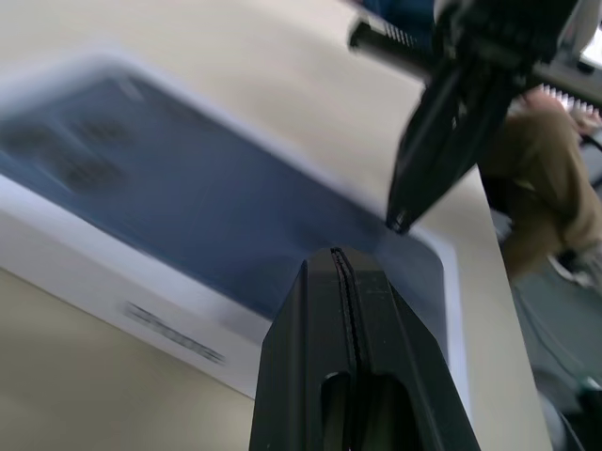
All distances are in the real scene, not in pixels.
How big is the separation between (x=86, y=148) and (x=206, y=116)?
0.178 feet

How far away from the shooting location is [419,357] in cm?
6.1

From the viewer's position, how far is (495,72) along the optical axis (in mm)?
129

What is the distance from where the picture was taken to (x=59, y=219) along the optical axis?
100mm

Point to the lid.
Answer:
(188, 188)

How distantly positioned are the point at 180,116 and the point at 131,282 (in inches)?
3.02

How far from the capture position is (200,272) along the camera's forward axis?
0.108 metres

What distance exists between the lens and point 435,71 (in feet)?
0.444

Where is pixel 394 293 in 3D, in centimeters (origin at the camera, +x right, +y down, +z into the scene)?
(1.8, 1.3, 7.2)

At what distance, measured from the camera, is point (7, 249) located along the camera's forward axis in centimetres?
9.8

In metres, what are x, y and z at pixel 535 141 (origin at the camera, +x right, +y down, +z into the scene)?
(0.573, -0.216, 0.897)

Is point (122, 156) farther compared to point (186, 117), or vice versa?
point (186, 117)

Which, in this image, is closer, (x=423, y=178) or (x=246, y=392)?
(x=246, y=392)

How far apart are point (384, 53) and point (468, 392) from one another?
0.144 metres

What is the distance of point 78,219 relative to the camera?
102mm

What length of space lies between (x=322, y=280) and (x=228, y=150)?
0.090 metres

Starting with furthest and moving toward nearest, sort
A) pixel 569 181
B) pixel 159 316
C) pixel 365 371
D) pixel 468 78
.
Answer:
pixel 569 181 > pixel 468 78 > pixel 159 316 > pixel 365 371

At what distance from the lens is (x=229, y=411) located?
10.4cm
